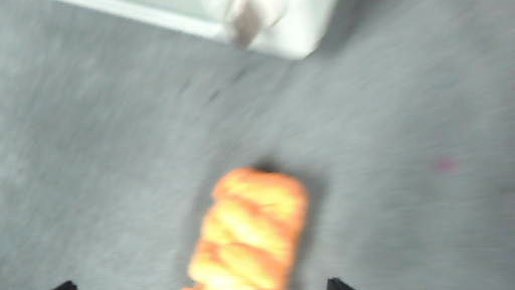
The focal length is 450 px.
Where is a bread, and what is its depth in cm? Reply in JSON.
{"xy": [245, 258], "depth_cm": 26.2}
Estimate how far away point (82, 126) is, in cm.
35.4
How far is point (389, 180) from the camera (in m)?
0.29
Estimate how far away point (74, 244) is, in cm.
33.2
